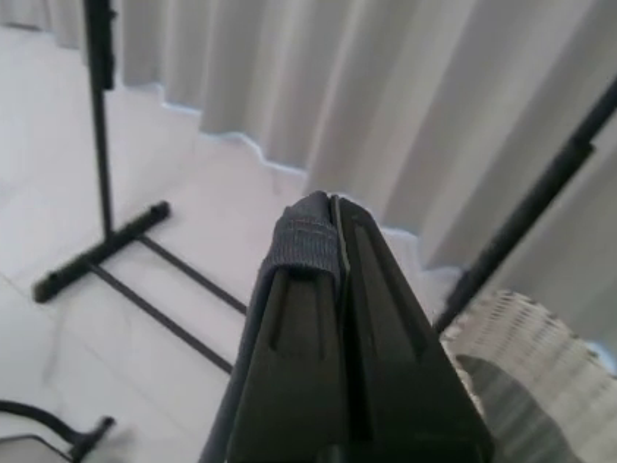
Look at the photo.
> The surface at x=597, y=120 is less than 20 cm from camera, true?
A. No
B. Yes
A
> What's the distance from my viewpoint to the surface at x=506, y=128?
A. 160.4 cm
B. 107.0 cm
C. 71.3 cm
B
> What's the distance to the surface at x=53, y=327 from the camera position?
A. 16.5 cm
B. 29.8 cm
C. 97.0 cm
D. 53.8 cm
C
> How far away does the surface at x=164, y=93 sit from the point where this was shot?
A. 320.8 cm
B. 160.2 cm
B
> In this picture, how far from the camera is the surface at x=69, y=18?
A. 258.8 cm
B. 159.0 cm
B
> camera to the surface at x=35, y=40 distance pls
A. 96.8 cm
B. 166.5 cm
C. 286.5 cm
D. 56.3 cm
B
